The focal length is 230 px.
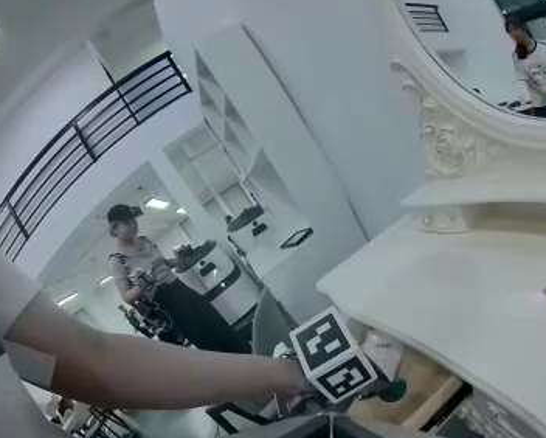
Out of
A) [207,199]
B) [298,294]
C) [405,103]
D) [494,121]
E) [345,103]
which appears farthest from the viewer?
[207,199]

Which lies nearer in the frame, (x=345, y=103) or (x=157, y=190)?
(x=345, y=103)

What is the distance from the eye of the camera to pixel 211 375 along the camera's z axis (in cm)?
25.6

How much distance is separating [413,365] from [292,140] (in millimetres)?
1096

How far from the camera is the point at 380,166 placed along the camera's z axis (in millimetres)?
846

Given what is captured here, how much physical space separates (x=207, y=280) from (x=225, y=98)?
1.678m

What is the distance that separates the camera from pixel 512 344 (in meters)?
0.152

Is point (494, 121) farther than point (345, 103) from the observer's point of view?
No

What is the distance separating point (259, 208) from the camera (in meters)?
2.539

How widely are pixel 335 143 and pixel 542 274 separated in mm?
953

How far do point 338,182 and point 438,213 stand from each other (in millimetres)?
777

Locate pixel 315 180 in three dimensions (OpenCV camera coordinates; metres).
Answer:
(0.206, -0.195, 1.210)

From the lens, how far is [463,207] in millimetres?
410

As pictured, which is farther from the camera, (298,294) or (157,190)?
(157,190)

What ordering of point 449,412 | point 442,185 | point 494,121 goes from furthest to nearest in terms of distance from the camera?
point 442,185, point 494,121, point 449,412

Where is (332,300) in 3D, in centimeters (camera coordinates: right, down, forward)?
(14.0, 19.1, 52.7)

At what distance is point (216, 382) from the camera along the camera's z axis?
9.87 inches

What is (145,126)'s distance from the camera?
316.6cm

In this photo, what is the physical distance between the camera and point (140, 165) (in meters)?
3.149

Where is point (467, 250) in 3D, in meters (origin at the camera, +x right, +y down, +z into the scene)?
(0.376, 0.036, 0.363)

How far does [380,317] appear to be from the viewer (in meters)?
0.351

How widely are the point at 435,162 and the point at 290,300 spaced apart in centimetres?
94.0

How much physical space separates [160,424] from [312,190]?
9.332 ft
